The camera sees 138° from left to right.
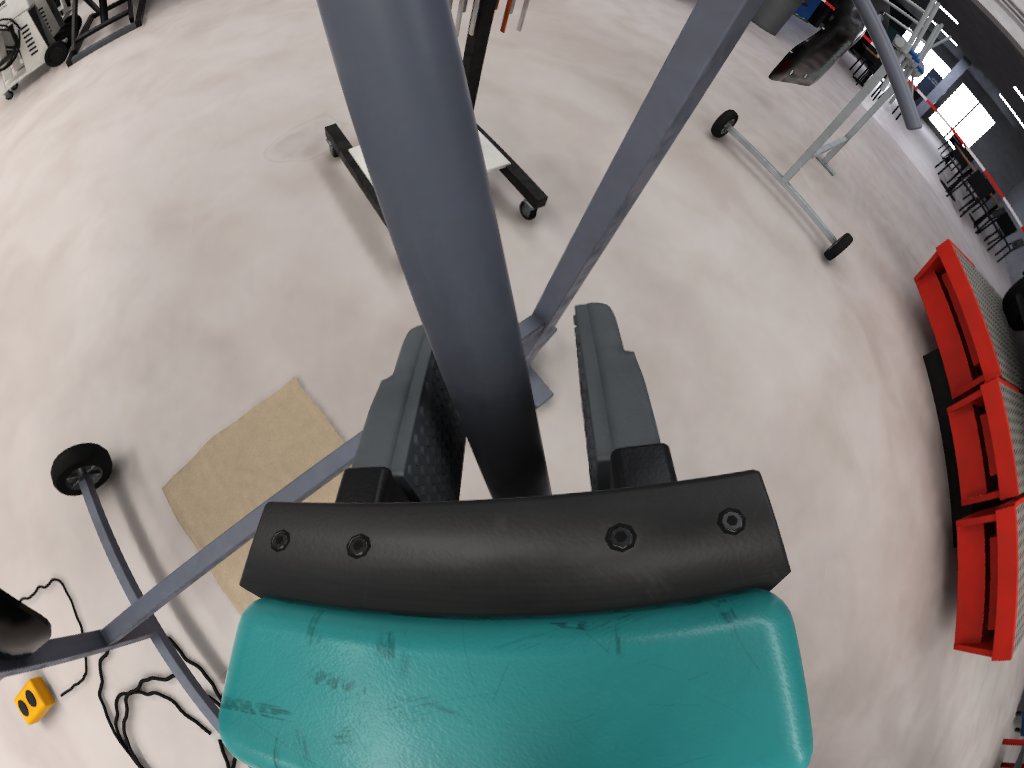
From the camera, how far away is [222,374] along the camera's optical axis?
0.874 meters

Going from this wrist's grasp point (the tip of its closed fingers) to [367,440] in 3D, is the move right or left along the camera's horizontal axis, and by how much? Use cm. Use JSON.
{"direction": "left", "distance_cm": 3.4}

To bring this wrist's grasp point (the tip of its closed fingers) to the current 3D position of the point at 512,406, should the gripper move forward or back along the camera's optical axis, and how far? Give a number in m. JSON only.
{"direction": "back", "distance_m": 0.034}

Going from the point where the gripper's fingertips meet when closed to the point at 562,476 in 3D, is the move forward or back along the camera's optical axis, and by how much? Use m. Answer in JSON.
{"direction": "forward", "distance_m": 0.842}

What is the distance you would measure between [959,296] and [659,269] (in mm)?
1808

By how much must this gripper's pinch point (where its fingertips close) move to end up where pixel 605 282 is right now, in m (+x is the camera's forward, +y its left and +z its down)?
(1.068, -0.273, -0.291)

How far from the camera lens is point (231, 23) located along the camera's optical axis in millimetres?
1434

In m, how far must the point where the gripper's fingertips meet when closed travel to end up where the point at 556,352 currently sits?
0.961

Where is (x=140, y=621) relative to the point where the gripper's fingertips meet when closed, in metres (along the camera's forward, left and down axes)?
(0.307, 0.631, 0.409)

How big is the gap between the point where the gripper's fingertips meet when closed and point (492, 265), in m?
0.059

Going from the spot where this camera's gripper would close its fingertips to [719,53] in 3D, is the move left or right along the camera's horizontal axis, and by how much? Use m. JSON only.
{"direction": "right", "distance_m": 0.187}

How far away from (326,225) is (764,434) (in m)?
1.447

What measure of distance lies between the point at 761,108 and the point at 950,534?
9.389ft

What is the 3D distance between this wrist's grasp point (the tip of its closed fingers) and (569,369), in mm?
954

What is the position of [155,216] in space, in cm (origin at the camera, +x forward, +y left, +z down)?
(96.4, 116.8, -54.9)

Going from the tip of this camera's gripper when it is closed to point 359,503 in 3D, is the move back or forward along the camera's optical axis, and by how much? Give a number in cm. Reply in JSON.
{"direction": "back", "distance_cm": 5.9}

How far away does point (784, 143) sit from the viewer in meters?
1.973

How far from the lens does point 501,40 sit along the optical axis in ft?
5.450

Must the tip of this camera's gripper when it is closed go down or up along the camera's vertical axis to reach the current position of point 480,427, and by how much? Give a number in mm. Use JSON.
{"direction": "down", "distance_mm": 17}

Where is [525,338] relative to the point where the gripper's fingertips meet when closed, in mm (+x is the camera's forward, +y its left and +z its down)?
(626, -23, -75)
